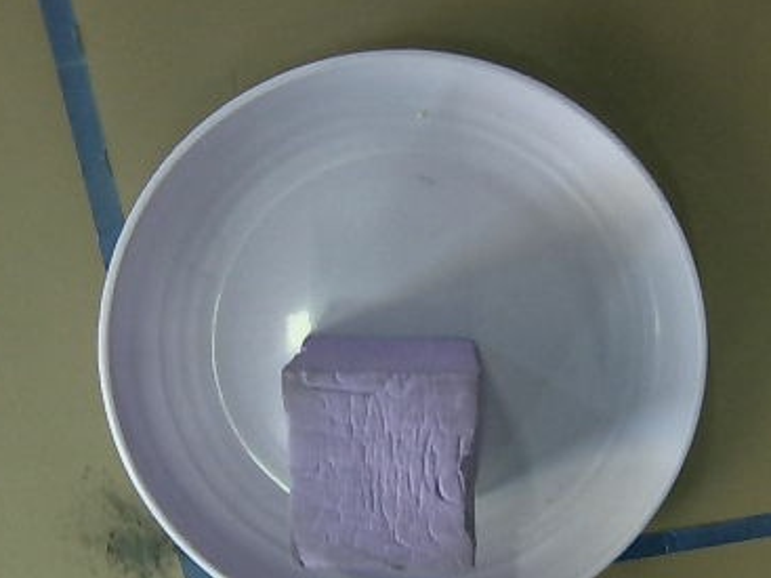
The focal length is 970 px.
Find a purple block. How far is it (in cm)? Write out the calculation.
Position in the image: (383, 410)
Edge pixels: (376, 569), (382, 340)
Size in the image = sqrt((382 - 376)**2 + (569 - 340)**2) = 229 px
Real size ~ 7.6 cm
Depth = focal length * real size / size in the image = 970 * 7.6 / 229 = 32.2 cm
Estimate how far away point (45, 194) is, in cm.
32.2
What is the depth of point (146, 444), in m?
0.321
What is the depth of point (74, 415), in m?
0.341
